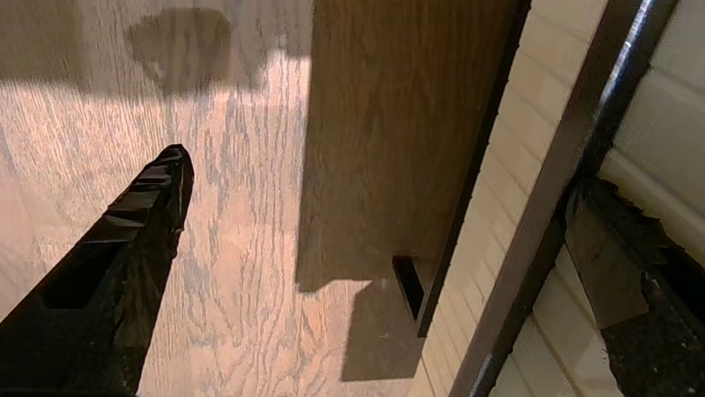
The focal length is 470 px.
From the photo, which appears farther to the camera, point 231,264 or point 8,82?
point 231,264

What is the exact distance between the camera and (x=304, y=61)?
374 mm

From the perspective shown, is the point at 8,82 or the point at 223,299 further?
the point at 223,299

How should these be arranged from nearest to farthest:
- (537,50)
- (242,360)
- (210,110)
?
(537,50) → (210,110) → (242,360)

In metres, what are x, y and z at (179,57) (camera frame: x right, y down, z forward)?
(-0.132, -0.108, 0.354)

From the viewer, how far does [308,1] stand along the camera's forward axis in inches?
13.70

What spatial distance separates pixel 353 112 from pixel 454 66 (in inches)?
3.62

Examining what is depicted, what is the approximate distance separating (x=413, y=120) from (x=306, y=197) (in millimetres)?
123

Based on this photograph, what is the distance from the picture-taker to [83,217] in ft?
1.369

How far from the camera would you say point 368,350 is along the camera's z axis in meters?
0.603

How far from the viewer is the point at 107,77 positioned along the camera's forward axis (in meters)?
0.353

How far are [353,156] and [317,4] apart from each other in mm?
138

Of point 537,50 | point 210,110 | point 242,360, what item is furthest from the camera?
point 242,360

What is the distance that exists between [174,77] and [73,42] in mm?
73

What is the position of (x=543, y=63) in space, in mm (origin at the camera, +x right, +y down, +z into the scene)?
(98, -69, 247)

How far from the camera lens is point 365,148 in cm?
43.0

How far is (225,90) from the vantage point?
0.375 meters

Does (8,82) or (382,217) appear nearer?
(8,82)

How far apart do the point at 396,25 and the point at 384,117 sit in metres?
0.078

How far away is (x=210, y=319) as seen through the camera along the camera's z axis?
52.3cm

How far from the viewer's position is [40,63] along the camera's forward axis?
0.338 m

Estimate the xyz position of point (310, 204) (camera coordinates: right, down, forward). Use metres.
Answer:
(-0.041, 0.006, 0.455)

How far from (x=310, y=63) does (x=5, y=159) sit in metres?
0.262
